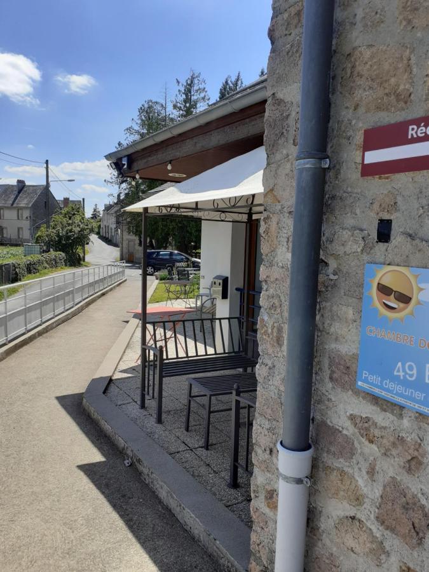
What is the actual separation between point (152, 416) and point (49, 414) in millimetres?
1281

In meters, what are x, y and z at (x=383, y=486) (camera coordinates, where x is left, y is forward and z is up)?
(-0.60, 1.63, -0.71)

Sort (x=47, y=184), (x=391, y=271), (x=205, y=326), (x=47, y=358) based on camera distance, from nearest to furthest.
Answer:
(x=391, y=271), (x=47, y=358), (x=205, y=326), (x=47, y=184)

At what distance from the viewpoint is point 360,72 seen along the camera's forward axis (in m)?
1.69

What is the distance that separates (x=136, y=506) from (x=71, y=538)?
524mm

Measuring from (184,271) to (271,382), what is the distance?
1790 centimetres

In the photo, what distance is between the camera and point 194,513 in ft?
10.0

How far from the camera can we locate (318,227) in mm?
1769

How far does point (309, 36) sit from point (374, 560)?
195cm

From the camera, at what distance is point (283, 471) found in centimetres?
188

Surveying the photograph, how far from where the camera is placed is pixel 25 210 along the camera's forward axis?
57.5 metres

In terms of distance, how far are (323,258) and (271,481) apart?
3.53ft

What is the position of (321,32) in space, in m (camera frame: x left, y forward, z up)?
(-0.40, 1.72, 0.94)

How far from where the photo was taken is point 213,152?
592cm

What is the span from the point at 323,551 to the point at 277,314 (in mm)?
992

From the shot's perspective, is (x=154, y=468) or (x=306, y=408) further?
(x=154, y=468)

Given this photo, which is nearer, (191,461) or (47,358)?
(191,461)

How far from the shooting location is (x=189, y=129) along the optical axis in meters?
5.69

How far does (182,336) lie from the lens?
923cm

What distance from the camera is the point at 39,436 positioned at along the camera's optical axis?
455 centimetres

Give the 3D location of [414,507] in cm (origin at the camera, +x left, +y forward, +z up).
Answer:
(-66, 153, -73)

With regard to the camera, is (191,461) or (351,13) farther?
(191,461)

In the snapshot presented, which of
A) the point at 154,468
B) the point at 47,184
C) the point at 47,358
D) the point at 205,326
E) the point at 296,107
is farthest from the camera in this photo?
the point at 47,184
